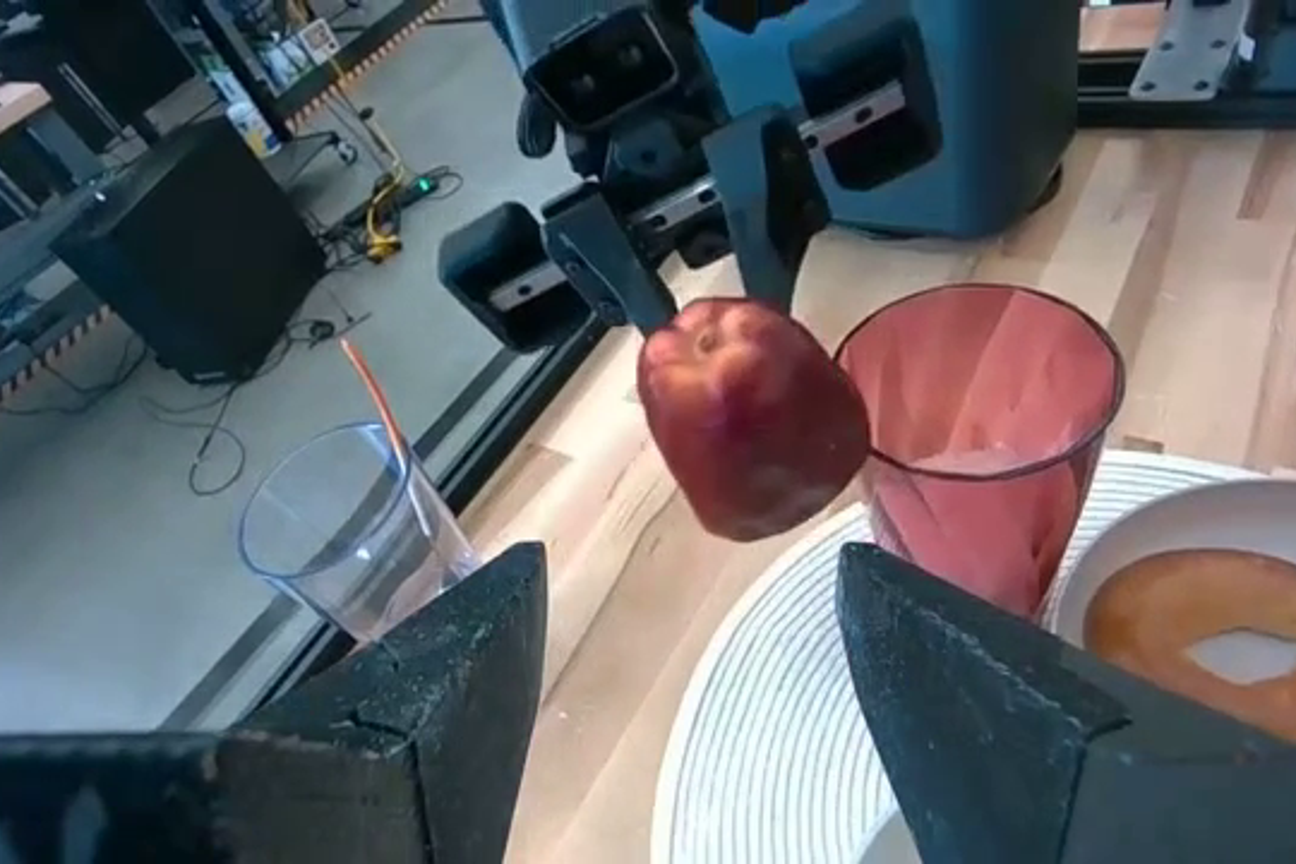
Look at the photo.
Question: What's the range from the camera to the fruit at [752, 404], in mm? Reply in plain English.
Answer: The z-distance from the camera to the fruit at [752, 404] is 195 mm.

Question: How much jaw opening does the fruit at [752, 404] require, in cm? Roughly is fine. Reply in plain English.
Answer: A gripper closing on the fruit at [752, 404] needs an opening of about 5 cm.

